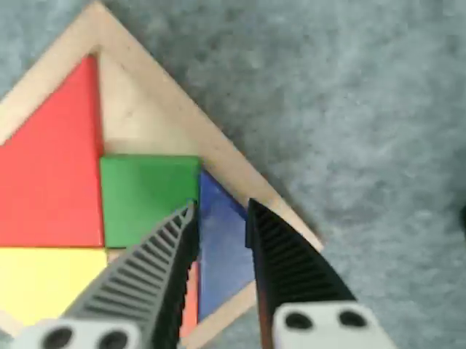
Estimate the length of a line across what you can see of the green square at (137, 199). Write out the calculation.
Actual size ≈ 3.6 cm
Edge pixels: (103, 202), (197, 196)
Size in the image = √((197 - 103)² + (202 - 196)²) = 94 px
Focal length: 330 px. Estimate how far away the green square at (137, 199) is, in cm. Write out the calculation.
Distance from the camera = focal length · actual size / size in the image = 330 · 3.6 / 94 = 12.6 cm
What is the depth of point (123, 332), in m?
0.070
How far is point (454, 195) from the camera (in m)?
0.131
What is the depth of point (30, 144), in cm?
11.7
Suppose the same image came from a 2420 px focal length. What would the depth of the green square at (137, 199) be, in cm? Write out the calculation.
Distance from the camera = focal length · actual size / size in the image = 2420 · 3.6 / 94 = 92.7 cm
